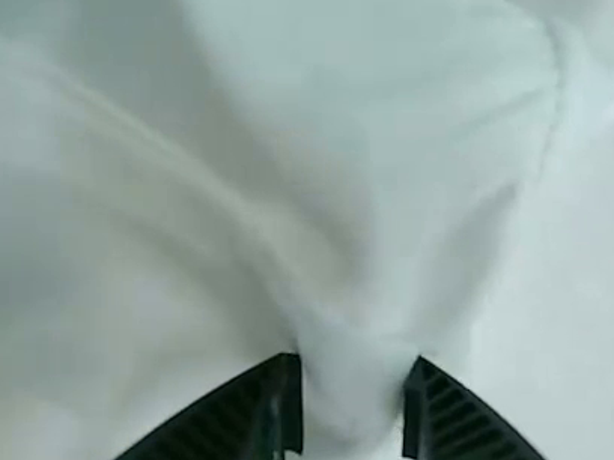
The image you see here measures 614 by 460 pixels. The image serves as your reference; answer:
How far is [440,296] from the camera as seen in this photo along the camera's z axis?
14.4 cm

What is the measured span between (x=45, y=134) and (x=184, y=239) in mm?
33

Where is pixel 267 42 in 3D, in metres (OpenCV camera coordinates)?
(-0.007, -0.035, 0.132)

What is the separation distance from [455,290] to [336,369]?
3.1cm

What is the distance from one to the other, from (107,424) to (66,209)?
49 mm

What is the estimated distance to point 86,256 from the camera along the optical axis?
14.3cm

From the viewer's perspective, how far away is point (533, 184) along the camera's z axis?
0.459 feet

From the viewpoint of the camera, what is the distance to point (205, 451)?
103 mm

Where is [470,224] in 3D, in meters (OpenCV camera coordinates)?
(0.034, -0.001, 0.140)

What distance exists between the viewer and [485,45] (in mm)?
133

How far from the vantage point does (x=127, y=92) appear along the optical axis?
135 millimetres

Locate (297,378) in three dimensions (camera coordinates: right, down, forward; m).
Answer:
(-0.002, 0.029, 0.132)

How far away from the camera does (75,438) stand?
15.2 centimetres

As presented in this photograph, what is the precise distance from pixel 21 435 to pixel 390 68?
113mm

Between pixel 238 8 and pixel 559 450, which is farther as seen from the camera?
pixel 559 450

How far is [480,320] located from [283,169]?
0.055 meters

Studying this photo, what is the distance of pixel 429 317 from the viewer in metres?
0.145

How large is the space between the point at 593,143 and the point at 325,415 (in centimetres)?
8.1

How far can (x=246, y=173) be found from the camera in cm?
13.9
